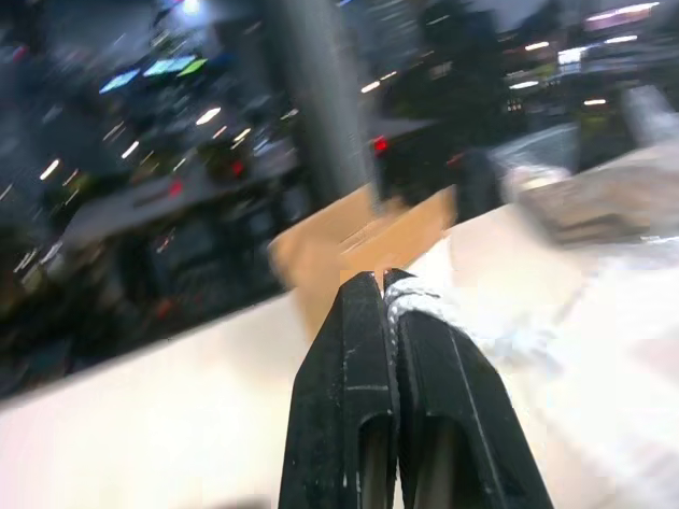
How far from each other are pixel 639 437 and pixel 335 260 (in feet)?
0.761

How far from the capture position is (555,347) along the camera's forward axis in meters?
0.360

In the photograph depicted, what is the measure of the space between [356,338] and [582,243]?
51.2cm

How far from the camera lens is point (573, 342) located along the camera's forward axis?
359mm

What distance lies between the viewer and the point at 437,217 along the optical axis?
0.393 metres

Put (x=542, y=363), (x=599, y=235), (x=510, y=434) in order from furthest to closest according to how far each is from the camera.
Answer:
(x=599, y=235)
(x=542, y=363)
(x=510, y=434)

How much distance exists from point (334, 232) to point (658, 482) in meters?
0.299

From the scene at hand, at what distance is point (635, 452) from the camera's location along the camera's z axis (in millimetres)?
261

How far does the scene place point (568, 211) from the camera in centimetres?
53.0

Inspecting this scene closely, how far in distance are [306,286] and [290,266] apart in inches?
0.94

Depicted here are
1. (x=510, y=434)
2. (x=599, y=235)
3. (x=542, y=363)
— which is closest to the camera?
(x=510, y=434)

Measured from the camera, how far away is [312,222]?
40.2cm

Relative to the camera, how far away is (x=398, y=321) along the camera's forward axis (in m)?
0.078

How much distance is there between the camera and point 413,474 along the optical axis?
65 mm

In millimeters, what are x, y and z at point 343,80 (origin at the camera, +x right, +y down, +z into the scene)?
(11, -454, 1098)

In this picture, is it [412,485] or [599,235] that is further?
[599,235]

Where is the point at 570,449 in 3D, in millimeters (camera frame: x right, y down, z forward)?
(151, 128, 274)

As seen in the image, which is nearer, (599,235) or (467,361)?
(467,361)

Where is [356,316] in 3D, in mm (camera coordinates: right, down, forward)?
(3, 11, 77)

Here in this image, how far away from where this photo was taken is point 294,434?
5.9 centimetres

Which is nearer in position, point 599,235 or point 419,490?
point 419,490

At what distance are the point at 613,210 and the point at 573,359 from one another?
0.784 feet
